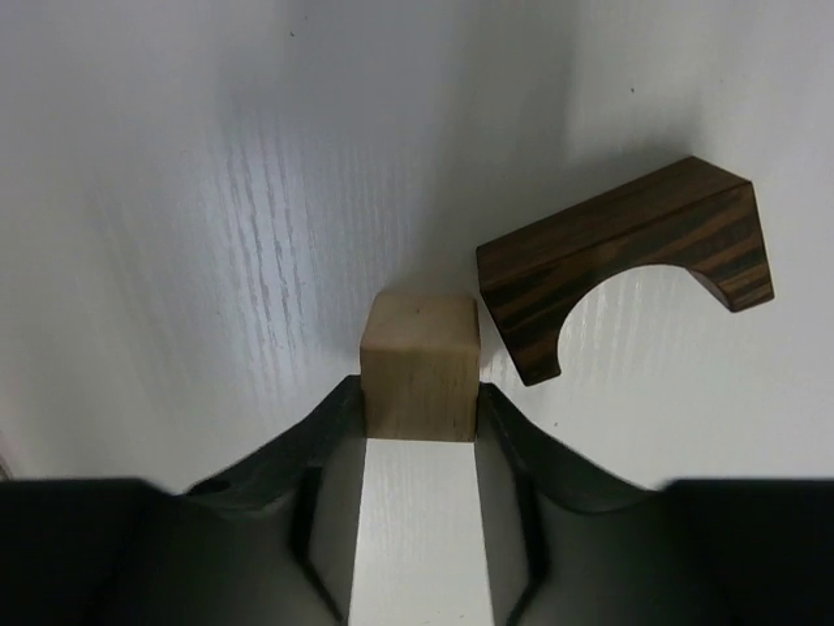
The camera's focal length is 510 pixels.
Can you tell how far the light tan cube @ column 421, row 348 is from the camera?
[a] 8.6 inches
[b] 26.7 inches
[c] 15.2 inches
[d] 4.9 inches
d
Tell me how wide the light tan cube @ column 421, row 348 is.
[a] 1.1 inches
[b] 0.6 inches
a
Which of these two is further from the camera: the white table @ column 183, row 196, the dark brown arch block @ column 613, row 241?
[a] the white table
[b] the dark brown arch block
a
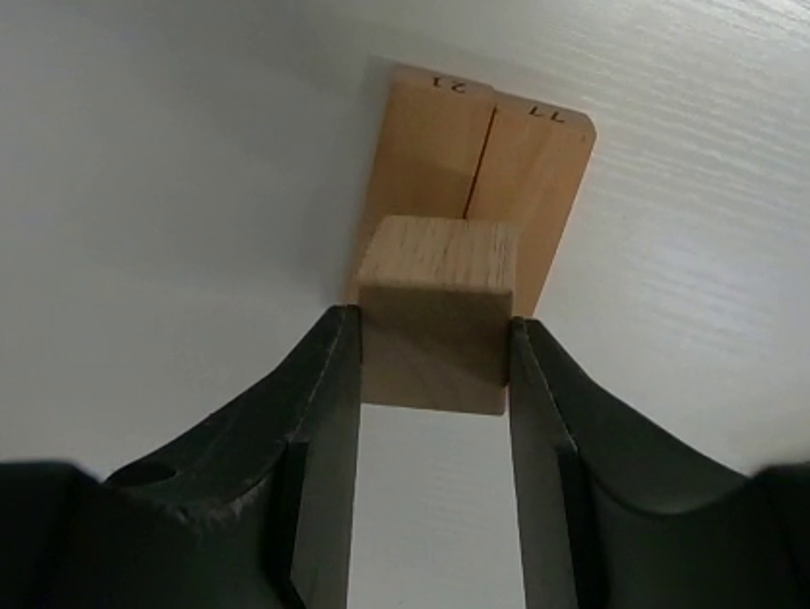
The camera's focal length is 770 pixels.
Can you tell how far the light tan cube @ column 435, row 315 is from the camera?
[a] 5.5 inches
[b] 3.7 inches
a
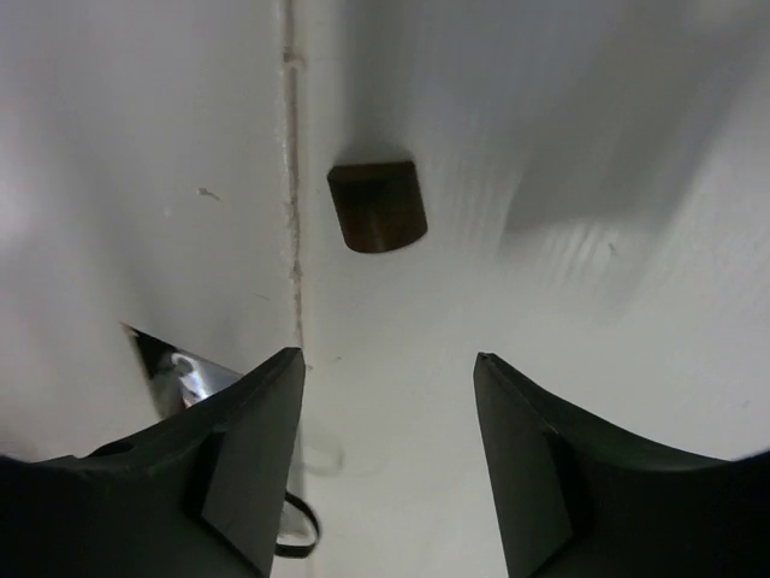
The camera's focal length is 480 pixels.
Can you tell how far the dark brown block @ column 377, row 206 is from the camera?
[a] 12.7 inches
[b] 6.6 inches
b
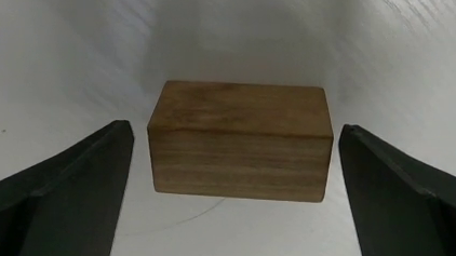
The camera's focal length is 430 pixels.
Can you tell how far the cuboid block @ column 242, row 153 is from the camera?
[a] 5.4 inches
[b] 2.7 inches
a
